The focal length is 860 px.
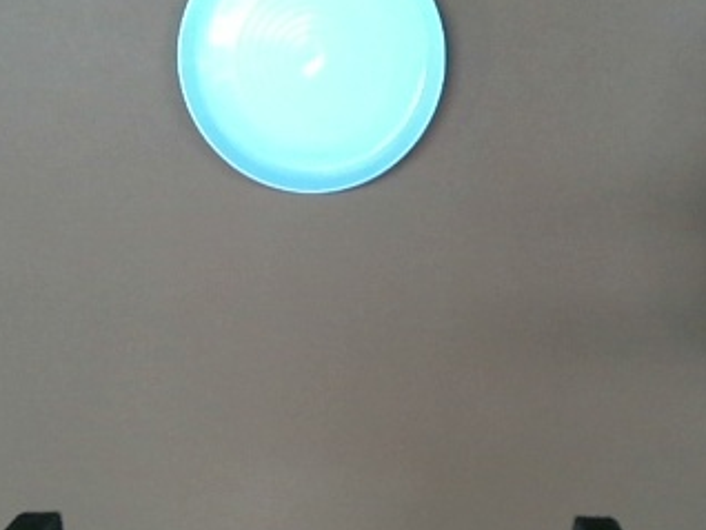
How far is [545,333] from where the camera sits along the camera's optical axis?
63.2 centimetres

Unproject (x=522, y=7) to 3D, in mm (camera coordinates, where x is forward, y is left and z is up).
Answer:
(588, -118, 178)

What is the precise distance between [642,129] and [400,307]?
214 millimetres

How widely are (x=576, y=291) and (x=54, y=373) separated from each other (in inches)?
15.66

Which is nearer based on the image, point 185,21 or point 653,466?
point 185,21

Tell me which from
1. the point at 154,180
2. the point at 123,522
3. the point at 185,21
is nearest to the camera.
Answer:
the point at 185,21

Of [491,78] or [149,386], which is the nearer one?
[491,78]

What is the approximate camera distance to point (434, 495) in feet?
2.176

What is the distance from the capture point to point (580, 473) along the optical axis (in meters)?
0.651

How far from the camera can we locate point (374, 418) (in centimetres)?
65.4

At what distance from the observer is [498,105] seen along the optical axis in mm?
602

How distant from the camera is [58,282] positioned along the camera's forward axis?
65.0 centimetres

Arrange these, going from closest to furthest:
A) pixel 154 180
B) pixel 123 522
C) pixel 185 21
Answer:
pixel 185 21, pixel 154 180, pixel 123 522

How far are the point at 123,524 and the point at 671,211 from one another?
0.481 m

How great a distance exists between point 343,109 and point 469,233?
0.417ft

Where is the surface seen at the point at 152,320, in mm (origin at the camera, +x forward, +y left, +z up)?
(651, 151, -41)

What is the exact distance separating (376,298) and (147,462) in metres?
0.221

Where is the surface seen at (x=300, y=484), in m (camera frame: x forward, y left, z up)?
(0.669, 0.040, -0.169)

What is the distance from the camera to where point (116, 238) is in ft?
2.100

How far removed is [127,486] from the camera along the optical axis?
26.72 inches

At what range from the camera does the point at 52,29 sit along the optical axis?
61.3 cm

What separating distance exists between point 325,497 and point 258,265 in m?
0.189

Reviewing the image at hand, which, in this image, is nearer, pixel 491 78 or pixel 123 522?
pixel 491 78
